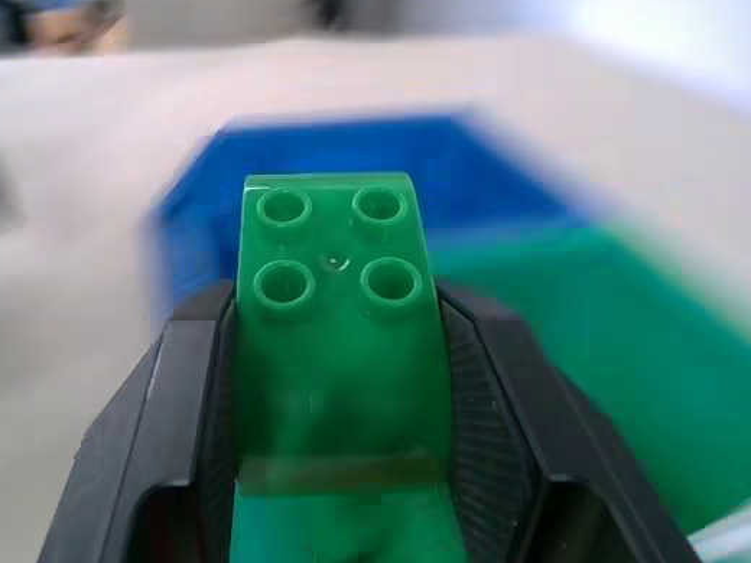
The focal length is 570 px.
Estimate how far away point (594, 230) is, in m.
0.220
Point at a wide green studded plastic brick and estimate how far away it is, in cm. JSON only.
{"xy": [343, 374], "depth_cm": 8.1}
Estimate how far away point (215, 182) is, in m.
0.278
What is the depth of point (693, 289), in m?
0.192
